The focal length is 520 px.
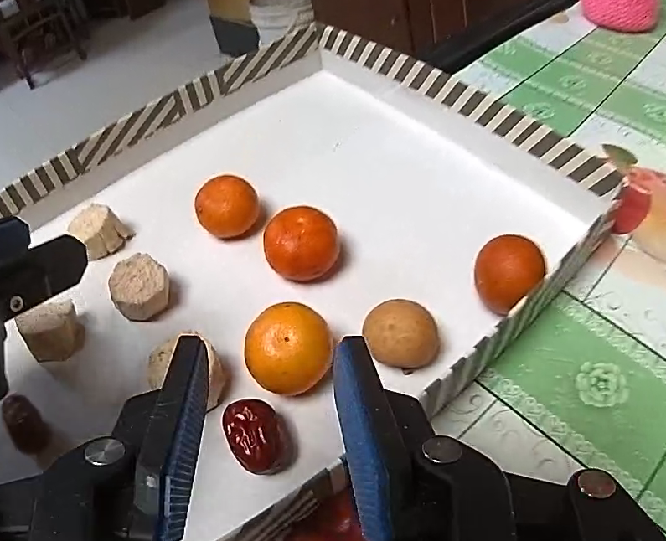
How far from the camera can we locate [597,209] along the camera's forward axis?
0.221 meters

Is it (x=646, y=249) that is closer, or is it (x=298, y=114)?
(x=646, y=249)

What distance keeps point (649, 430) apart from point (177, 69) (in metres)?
2.553

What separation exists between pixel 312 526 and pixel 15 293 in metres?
0.125

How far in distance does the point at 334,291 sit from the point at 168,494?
15.7cm

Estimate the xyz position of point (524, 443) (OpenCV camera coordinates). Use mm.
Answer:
(71, 63, 173)

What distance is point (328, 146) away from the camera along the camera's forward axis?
29.1cm

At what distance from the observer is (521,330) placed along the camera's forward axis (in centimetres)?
19.8

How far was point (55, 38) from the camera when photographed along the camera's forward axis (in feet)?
9.109

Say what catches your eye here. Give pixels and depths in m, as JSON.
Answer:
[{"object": "tan round fruit", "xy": [400, 332], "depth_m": 0.184}]

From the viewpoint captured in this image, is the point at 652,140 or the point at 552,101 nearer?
the point at 652,140

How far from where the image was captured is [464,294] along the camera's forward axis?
216 millimetres

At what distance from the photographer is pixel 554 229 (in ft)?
0.764

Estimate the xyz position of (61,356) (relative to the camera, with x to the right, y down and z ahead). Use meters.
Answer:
(-0.123, 0.042, 0.212)

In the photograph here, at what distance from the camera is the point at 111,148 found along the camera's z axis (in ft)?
0.895

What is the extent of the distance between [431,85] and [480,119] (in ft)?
0.121

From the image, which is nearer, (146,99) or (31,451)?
(31,451)

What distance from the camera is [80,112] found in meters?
2.214
